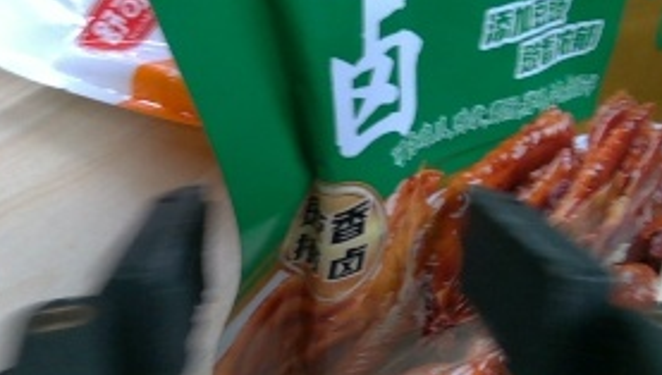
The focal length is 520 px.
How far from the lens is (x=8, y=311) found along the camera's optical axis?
14.6cm

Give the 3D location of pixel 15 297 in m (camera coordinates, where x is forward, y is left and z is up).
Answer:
(0.149, 0.095, -0.033)

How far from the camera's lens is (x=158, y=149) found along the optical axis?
0.626 ft

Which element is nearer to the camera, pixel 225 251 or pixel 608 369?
pixel 608 369

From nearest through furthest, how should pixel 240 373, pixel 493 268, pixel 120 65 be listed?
1. pixel 493 268
2. pixel 240 373
3. pixel 120 65

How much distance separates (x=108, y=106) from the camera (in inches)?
7.75

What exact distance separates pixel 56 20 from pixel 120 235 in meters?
0.080

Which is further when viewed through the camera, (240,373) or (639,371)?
(240,373)

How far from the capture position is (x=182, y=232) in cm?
8.0

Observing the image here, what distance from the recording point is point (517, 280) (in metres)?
0.080

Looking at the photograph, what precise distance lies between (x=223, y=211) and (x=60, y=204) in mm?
55

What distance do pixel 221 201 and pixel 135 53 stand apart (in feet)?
0.198

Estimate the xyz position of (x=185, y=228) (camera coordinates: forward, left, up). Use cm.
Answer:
(8.1, 2.3, -0.6)

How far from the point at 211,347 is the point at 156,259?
93 mm

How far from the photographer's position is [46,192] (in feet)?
0.558

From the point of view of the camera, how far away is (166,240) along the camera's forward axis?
3.07 inches

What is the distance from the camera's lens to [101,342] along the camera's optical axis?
62mm

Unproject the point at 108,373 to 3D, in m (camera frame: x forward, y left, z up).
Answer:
(0.061, 0.027, -0.023)

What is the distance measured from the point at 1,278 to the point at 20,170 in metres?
0.041

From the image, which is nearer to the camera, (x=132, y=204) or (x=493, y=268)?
(x=493, y=268)

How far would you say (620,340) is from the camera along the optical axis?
2.66 inches

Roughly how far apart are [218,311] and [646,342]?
124mm

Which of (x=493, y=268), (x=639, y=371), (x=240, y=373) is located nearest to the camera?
(x=639, y=371)
